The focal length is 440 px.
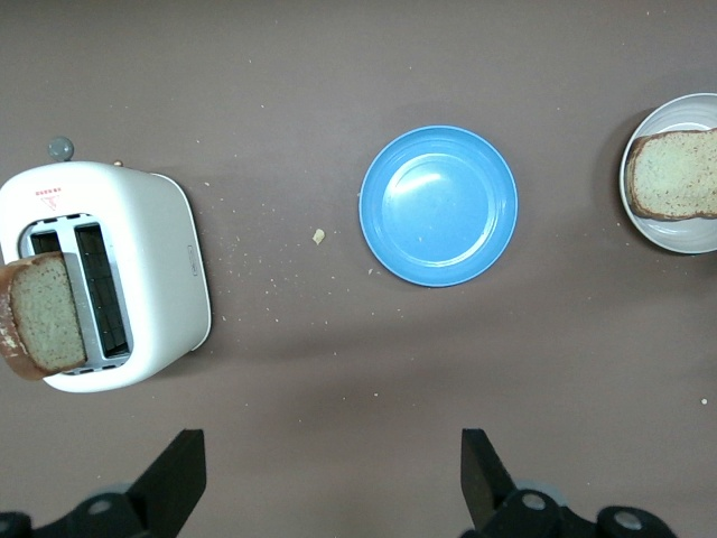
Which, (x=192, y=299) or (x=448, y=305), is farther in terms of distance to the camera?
(x=448, y=305)

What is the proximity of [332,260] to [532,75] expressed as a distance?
34.9cm

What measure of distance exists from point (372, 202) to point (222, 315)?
0.811 feet

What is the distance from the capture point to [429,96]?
55.0 centimetres

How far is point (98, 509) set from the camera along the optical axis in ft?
0.333

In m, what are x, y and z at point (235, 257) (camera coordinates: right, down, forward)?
(-0.165, -0.022, 0.567)

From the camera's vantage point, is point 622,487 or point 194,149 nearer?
point 194,149

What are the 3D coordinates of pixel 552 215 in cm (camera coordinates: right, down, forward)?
(25.1, -7.6, 56.9)

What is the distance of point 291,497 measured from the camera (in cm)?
60.3

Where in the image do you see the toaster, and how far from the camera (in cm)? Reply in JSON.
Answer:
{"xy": [147, 281], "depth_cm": 41.6}

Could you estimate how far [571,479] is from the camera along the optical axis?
1.988ft

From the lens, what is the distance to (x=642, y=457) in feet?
1.981

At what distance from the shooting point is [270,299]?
573mm

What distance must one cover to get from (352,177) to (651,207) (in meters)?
0.382

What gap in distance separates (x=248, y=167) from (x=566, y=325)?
1.543ft

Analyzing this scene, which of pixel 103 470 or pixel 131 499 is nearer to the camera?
pixel 131 499

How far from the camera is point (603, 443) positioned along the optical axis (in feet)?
1.972

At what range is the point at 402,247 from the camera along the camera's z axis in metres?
0.560
